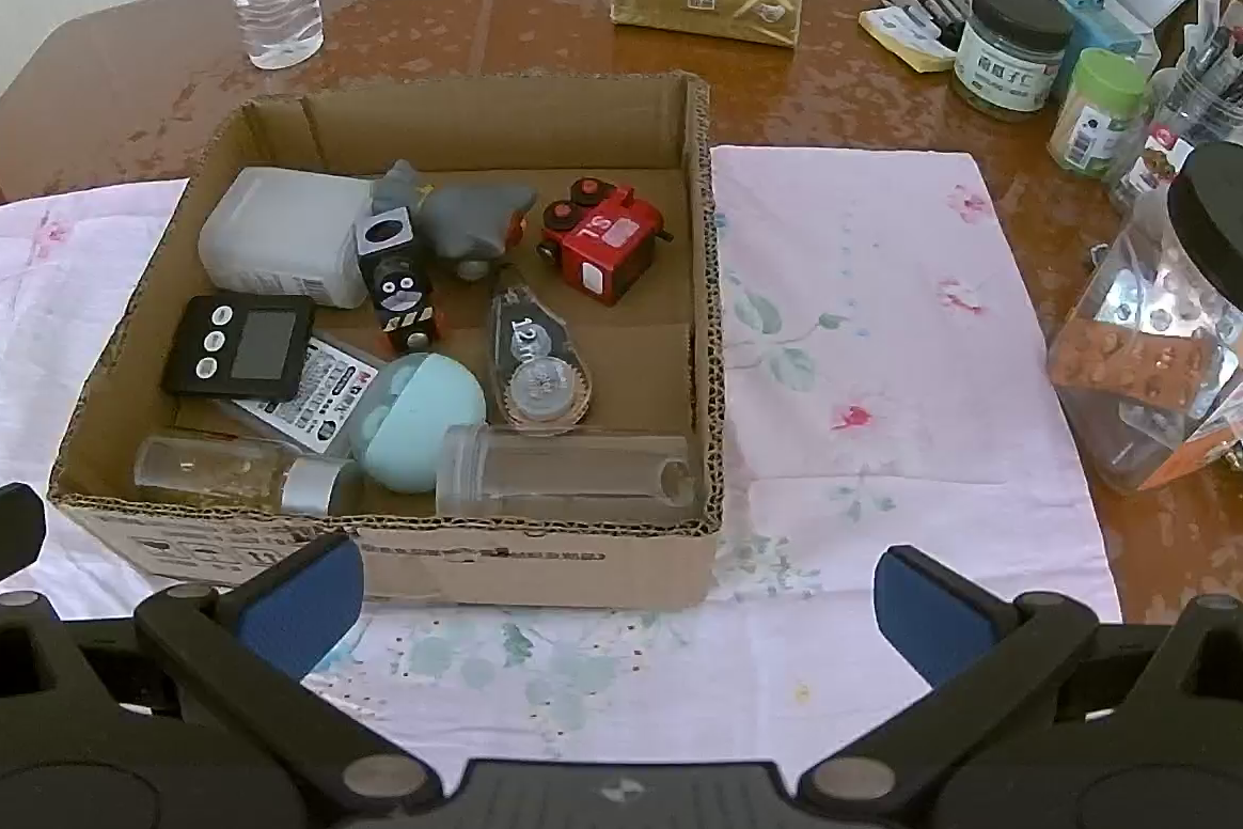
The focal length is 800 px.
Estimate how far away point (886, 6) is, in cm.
55.6
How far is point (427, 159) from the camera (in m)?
0.419
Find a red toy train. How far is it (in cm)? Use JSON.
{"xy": [607, 247], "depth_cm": 35.0}
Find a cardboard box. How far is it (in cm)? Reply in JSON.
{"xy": [543, 571], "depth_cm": 25.8}
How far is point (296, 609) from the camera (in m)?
0.105
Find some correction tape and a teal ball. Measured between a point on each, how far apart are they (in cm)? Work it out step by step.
Correction tape: pixel (532, 357), depth ≈ 33.0 cm
Teal ball: pixel (420, 421), depth ≈ 30.1 cm
Difference in the image plane ≈ 4.8 cm
Depth difference = 33.0 − 30.1 = 2.9 cm
Straight-line distance = √(difference in the image plane² + depth difference²) = √(4.8² + 2.9²) = 5.6 cm
